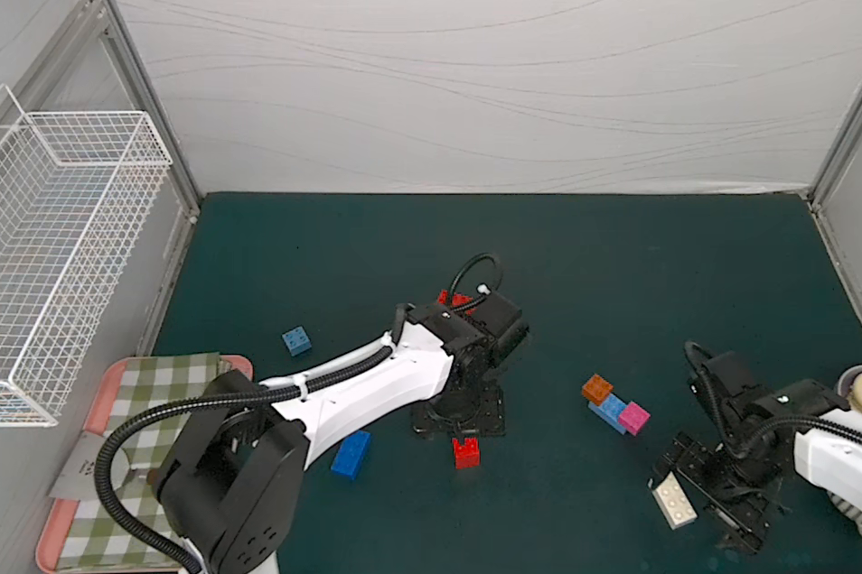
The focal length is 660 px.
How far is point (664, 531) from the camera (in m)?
0.853
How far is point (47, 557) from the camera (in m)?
0.818
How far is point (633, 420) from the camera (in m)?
0.919
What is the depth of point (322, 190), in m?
1.298
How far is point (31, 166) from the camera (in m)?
0.779
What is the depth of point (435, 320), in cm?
64.8
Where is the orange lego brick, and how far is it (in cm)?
(595, 389), 94.3 cm
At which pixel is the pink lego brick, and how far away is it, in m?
(632, 417), 0.920 m
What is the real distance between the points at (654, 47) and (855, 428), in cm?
68.2
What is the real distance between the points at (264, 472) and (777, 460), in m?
0.456
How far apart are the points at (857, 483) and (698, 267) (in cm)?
63.1
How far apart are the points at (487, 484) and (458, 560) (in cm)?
10.0
